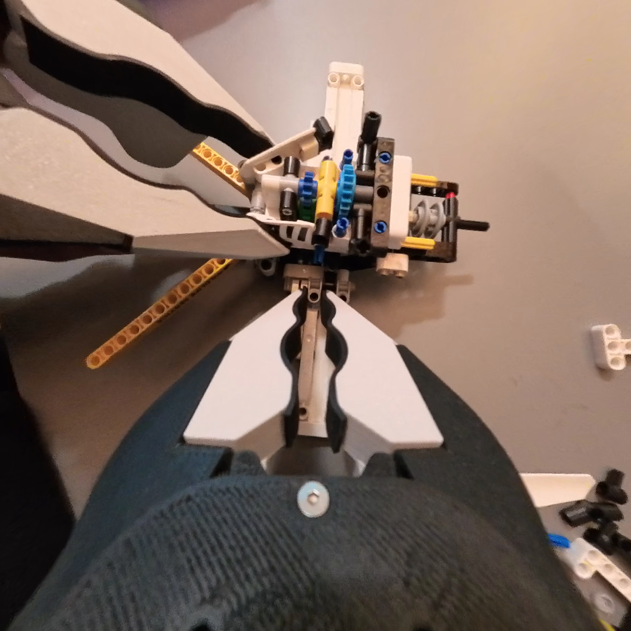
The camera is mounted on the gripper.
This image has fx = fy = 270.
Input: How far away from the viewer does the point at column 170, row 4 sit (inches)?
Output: 8.2 inches
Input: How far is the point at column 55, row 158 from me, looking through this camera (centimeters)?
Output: 7.5 centimeters
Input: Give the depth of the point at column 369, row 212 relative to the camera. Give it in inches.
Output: 4.6 inches
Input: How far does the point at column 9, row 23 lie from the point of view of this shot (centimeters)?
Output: 7.9 centimeters
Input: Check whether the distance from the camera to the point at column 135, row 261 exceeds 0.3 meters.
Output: no
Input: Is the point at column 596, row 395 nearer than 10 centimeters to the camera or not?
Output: no
